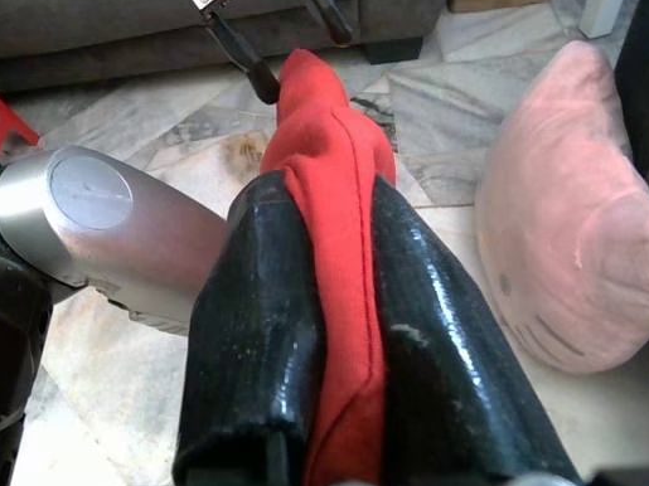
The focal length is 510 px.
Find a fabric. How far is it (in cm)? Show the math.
Position in the image: (566, 210)
Edges: (531, 89), (610, 367)
Size in the image = √((610 - 531)² + (367 - 89)²) = 289 px
Actual size ≈ 37.9 cm
Depth = focal length · actual size / size in the image = 510 · 37.9 / 289 = 66.9 cm
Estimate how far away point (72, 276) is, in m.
0.282
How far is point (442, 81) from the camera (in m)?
1.157
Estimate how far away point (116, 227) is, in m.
0.282
